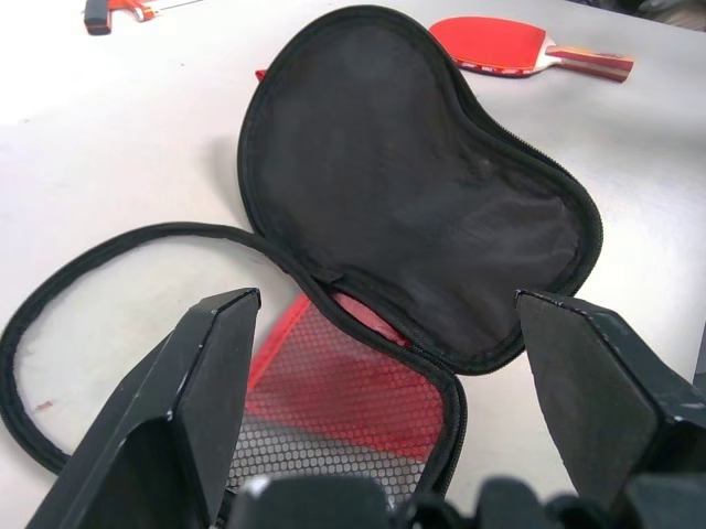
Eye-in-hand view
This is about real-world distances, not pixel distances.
| distance between pixel 466,283 and pixel 410,445 | 0.08 m |
| range to pixel 466,283 | 0.20 m |
| depth reading for pixel 653,358 | 0.07 m |
